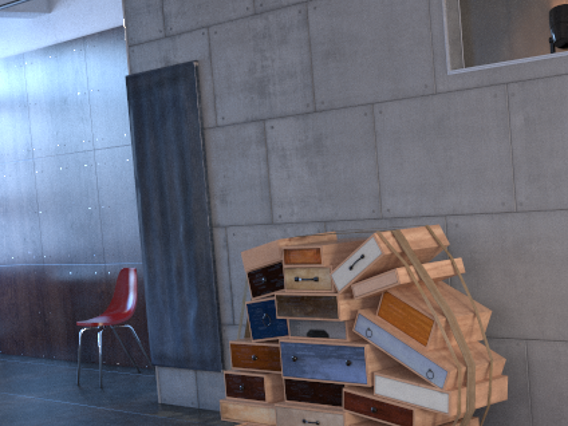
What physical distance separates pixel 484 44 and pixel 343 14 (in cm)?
103

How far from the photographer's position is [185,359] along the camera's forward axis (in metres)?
8.72

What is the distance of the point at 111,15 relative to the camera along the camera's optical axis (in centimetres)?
1096

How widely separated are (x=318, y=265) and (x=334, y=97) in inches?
53.8

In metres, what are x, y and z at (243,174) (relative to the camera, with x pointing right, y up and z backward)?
(-0.28, 0.26, -8.12)

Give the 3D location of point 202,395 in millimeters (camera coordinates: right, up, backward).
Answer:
(-594, -1341, -8658)

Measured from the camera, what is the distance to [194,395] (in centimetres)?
873

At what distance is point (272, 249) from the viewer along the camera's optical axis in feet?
22.5

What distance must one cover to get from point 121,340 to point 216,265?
99.4 inches

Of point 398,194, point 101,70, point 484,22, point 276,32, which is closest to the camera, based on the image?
point 484,22

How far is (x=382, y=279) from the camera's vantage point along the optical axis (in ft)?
20.1

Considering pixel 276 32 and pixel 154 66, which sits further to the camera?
pixel 154 66

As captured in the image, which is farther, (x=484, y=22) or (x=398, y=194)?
(x=398, y=194)

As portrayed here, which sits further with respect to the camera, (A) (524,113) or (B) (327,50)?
(B) (327,50)

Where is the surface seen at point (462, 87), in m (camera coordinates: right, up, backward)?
(1.00, 0.70, -6.64)

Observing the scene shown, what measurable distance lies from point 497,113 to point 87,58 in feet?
18.8

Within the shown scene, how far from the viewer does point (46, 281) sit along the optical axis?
12175mm

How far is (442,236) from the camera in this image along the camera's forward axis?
646 cm

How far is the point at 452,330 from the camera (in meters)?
6.04

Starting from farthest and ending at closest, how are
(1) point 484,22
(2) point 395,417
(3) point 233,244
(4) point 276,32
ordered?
(3) point 233,244 → (4) point 276,32 → (1) point 484,22 → (2) point 395,417

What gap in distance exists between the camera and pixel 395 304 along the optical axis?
20.4 ft

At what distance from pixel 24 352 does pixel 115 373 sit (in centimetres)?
218

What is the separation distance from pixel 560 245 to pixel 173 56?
11.5 ft
